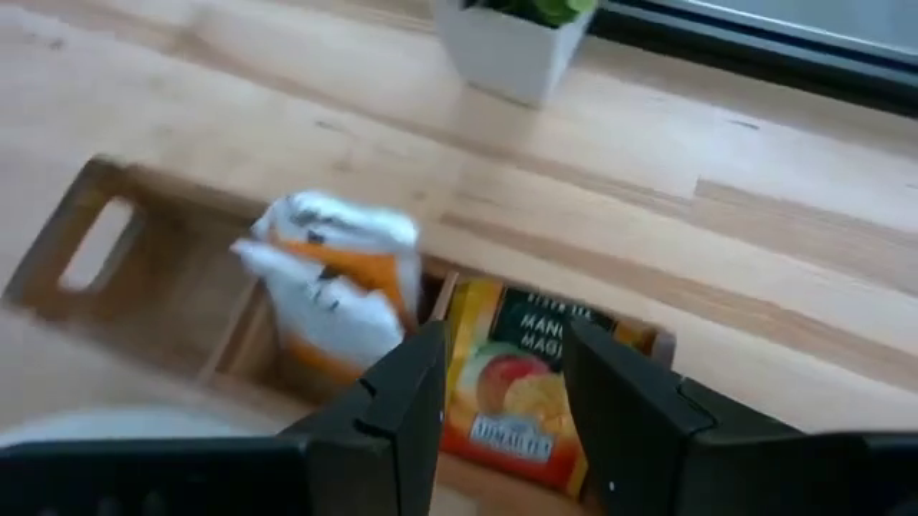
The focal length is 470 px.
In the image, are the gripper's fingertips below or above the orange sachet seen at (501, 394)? Above.
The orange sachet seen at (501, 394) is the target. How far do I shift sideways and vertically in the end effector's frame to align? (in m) Right: 0.003 m / down: 0.052 m.
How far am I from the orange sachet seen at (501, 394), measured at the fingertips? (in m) 0.071 m.
